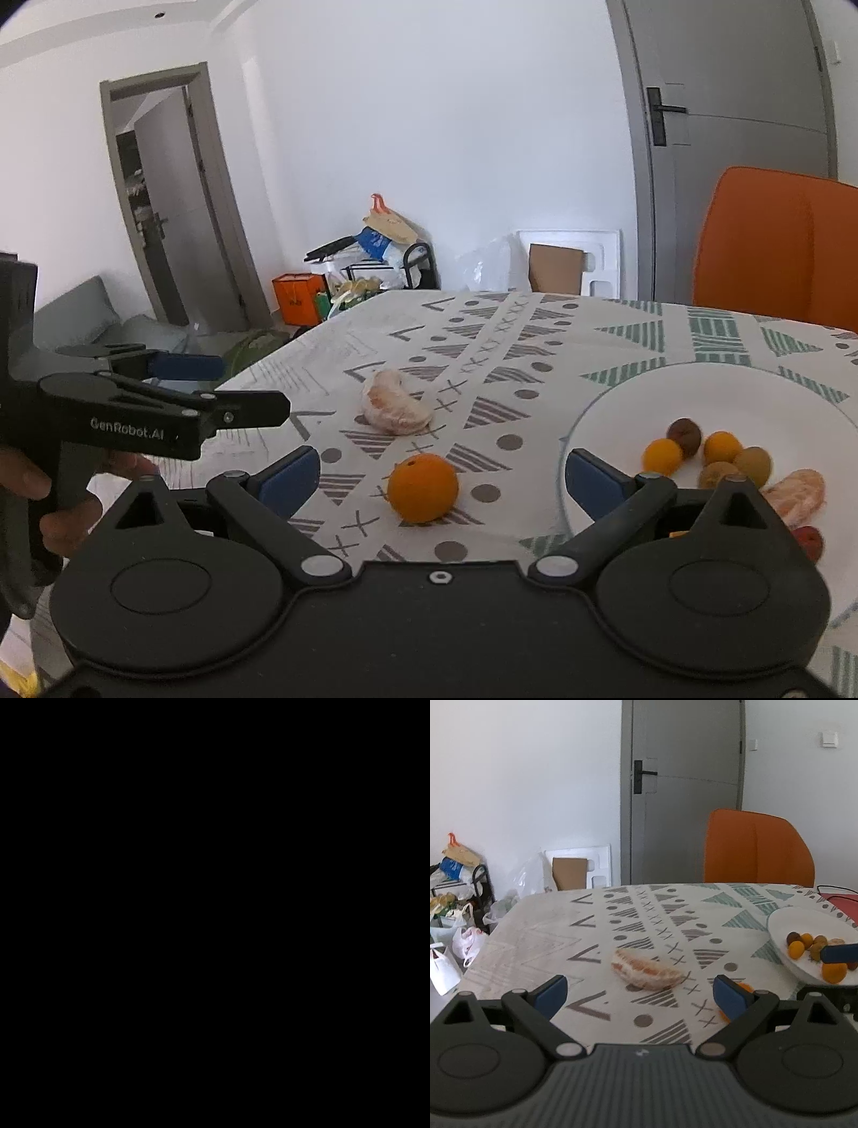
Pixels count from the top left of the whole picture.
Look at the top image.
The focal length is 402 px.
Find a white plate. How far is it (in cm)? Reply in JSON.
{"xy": [616, 397], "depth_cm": 23.3}
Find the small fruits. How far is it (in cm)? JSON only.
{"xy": [707, 454], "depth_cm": 19.5}
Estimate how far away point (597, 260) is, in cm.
152.2
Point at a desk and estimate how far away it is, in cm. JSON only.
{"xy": [536, 344], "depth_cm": 37.7}
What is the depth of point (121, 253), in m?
1.704
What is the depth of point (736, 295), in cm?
48.1
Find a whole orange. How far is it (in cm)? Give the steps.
Position in the image: (423, 487)
Edges: (407, 459), (440, 519)
Apparent span = sqrt((440 - 407)^2 + (519 - 459)^2) = 68 px
Actual span ≈ 4.0 cm
Distance = focal length * actual span / apparent span = 402 * 4.0 / 68 = 23.6 cm
